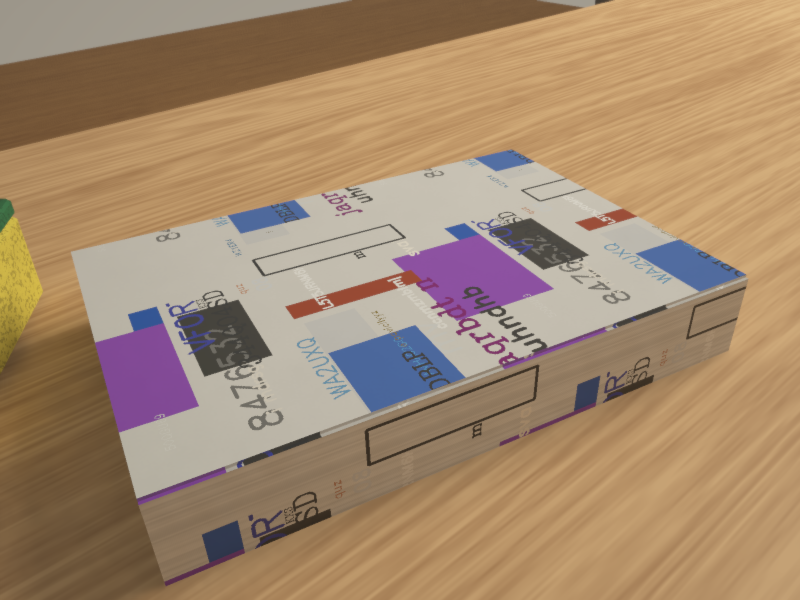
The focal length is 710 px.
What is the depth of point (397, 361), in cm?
18.4
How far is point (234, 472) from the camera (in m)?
0.155
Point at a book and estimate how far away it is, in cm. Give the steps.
Pixel: (378, 341)
Edges: (115, 419), (717, 259)
Size in pixels = sqrt((717 - 115)^2 + (419 - 259)^2) = 623 px
Actual size ≈ 18.1 cm
Depth = focal length * actual size / size in pixels = 710 * 18.1 / 623 = 20.6 cm
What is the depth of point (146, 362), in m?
0.186
